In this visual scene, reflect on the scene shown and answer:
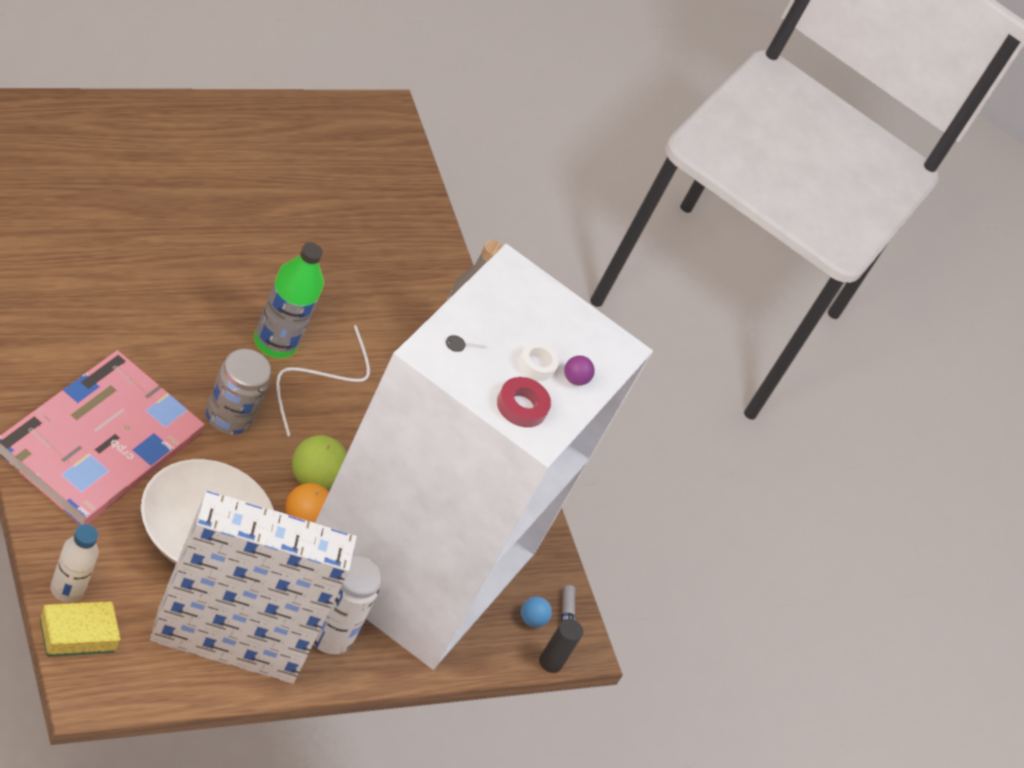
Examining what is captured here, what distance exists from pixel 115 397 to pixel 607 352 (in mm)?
738

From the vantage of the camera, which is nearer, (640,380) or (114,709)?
(114,709)

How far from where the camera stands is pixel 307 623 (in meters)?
3.33

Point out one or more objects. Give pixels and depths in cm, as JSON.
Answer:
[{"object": "jar", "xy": [238, 391], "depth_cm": 358.0}]

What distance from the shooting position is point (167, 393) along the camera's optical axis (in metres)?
3.64

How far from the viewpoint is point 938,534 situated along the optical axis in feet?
16.55

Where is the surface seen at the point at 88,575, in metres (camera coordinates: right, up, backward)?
(-0.555, -0.251, -3.365)

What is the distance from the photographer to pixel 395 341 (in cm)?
386.7

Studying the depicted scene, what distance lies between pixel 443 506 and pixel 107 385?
58.4cm

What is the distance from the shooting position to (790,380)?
5.17 m

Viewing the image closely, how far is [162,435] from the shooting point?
3.59 metres

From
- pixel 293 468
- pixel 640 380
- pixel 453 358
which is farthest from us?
pixel 640 380

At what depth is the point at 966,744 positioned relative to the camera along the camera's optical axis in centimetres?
474.2

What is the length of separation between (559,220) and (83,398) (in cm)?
183.2

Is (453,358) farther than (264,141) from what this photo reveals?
No

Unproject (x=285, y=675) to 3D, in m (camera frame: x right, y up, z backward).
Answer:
(-0.302, -0.388, -3.422)

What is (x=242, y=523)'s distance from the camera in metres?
3.22

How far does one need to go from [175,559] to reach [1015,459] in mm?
2340
